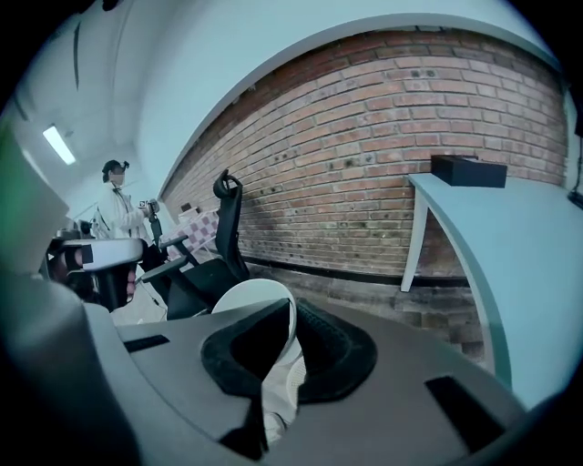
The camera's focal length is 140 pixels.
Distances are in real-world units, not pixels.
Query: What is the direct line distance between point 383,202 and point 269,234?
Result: Around 35.3 in.
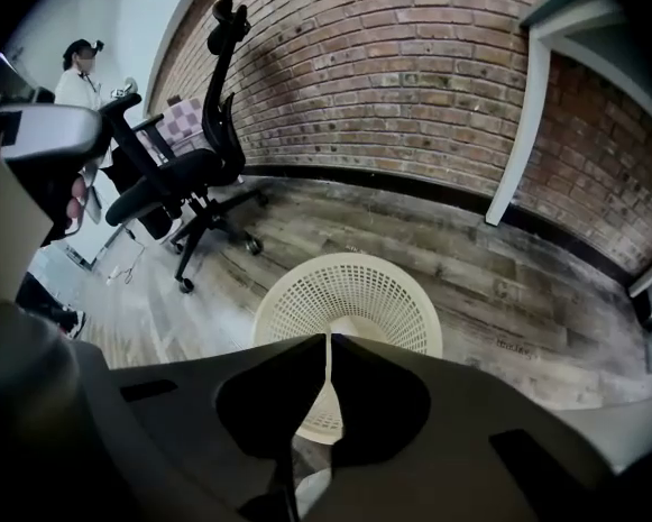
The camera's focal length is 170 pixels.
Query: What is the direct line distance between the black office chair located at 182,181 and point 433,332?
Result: Around 32.0 in.
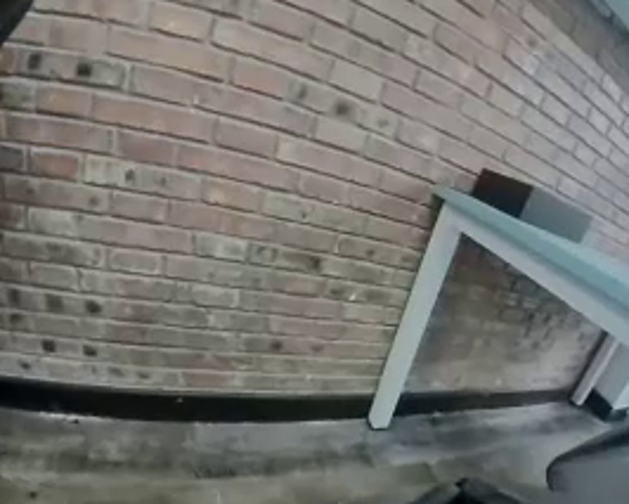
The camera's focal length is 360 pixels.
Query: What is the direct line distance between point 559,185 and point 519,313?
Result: Around 18.2 in.
